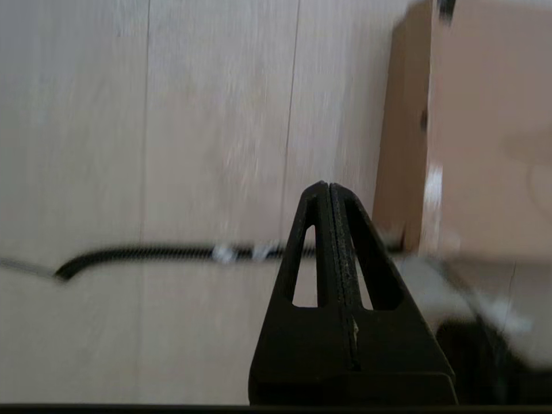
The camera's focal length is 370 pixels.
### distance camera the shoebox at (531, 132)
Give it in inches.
17.5 inches

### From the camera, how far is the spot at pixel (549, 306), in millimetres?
630 millimetres

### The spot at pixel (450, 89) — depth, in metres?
0.437 metres

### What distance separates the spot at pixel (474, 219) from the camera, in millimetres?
434 millimetres

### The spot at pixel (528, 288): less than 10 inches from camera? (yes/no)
no

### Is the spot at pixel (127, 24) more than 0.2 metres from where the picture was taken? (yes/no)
yes

